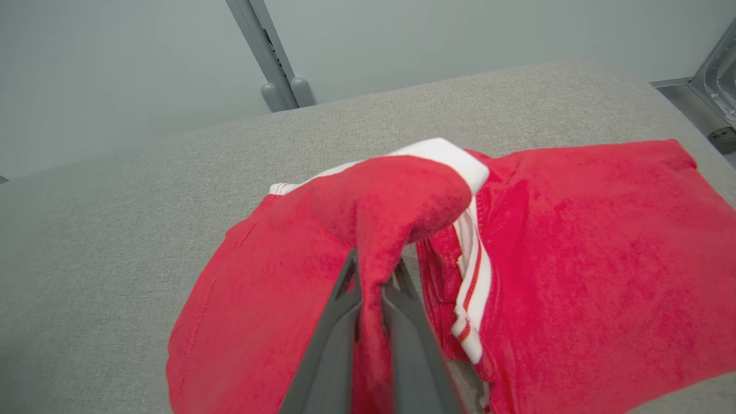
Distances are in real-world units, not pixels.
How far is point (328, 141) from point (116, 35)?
0.619m

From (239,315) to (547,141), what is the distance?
269 mm

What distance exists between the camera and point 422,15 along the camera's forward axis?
1.747 feet

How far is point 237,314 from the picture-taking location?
0.142m

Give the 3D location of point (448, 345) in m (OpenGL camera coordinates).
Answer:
(0.045, -0.065, -0.159)

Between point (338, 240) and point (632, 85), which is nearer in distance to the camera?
point (338, 240)

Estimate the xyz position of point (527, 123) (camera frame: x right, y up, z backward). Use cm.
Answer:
(14.6, 9.8, -25.6)

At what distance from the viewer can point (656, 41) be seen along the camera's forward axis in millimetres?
557

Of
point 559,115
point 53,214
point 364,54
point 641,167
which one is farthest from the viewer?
point 364,54

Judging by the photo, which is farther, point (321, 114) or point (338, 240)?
point (321, 114)

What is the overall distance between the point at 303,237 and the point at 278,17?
59.1 cm

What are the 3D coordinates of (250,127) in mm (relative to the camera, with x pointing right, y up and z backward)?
(-146, 127, -350)

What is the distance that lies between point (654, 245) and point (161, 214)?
15.88 inches

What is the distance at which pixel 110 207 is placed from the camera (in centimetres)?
31.3

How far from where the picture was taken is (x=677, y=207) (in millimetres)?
173

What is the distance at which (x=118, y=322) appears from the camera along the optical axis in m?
0.231

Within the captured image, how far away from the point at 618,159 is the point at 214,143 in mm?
403

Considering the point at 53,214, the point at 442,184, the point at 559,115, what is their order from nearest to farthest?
the point at 442,184 < the point at 559,115 < the point at 53,214

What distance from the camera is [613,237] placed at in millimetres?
168

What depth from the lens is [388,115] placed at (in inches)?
12.46

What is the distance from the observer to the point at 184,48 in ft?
1.904

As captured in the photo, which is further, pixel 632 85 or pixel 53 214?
pixel 53 214

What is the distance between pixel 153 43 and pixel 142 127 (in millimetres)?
248
